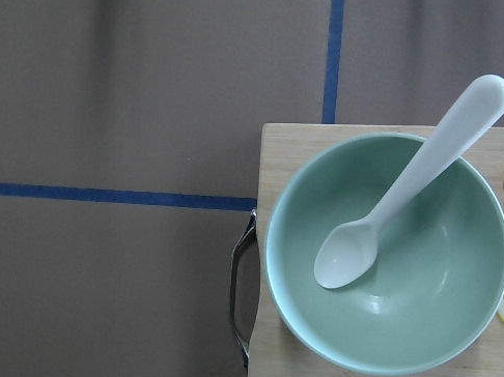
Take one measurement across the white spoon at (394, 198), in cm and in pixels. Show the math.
True size ≈ 16.2 cm
Endpoints: (320, 285), (500, 77)
Size in pixels = √((500 - 320)² + (285 - 77)²) = 275 px
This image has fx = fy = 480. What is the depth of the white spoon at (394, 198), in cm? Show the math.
Distance = focal length · true size / size in pixels = 480 · 16.2 / 275 = 28.3 cm
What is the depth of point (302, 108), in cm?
36.4
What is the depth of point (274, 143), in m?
0.351
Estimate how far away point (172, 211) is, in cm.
37.1
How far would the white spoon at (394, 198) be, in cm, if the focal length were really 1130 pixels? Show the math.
Distance = focal length · true size / size in pixels = 1130 · 16.2 / 275 = 66.6 cm
